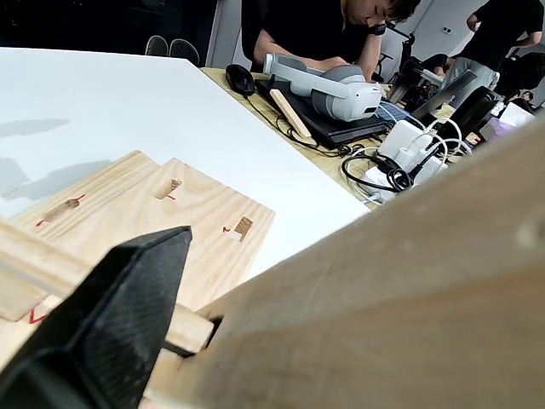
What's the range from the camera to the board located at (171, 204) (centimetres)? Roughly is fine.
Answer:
About 22 centimetres
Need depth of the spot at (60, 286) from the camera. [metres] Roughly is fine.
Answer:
About 0.08 metres
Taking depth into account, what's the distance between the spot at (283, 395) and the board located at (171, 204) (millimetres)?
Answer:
About 189 millimetres
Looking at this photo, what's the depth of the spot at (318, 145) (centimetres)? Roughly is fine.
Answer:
About 51 centimetres
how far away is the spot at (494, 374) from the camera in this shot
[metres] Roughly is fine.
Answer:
About 0.04 metres
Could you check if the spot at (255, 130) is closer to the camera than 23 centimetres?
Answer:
No
